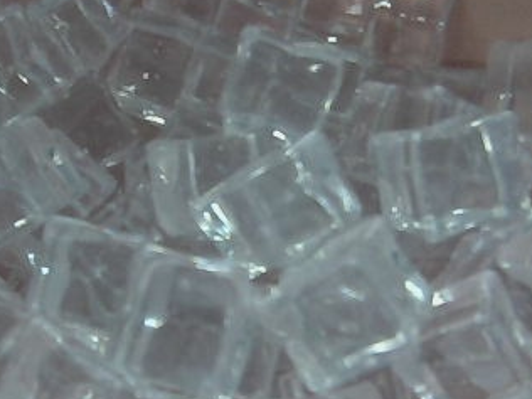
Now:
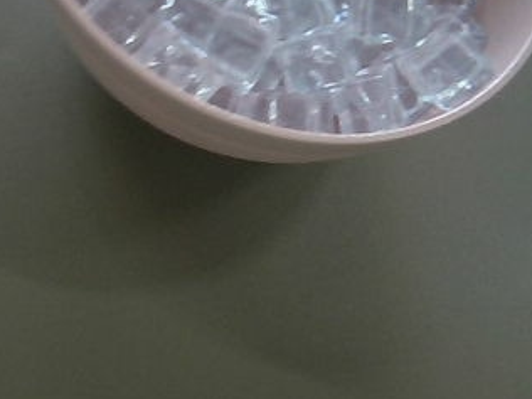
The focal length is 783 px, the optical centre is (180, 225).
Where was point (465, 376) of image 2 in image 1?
out of view
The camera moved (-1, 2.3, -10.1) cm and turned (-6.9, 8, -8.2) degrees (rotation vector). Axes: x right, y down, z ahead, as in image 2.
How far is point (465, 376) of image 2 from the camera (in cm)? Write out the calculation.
Same point in image 1: out of view, so can't triangulate
Depth ~ 31.2 cm
